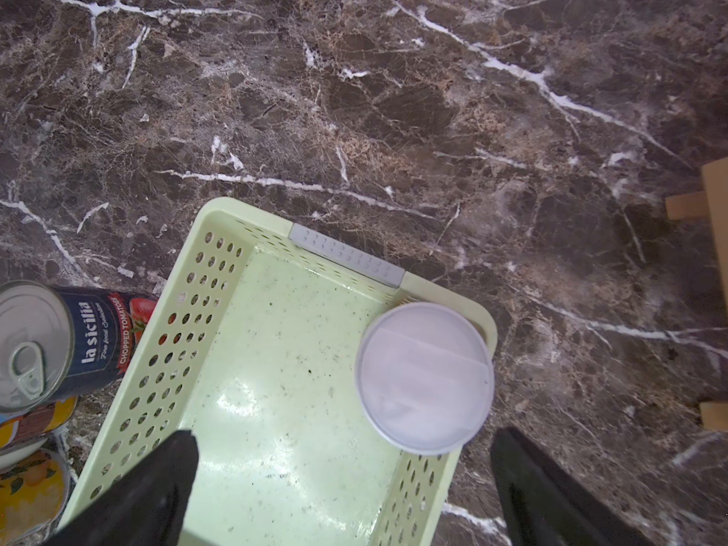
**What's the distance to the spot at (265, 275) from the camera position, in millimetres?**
About 276 mm.

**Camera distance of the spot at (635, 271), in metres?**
About 0.278 m.

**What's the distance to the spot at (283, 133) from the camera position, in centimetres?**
About 29.7 cm.

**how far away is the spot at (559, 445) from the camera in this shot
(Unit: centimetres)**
About 26.2 cm.

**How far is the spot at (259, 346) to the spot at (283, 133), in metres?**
About 0.194 m.

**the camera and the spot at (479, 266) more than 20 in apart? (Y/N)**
N.

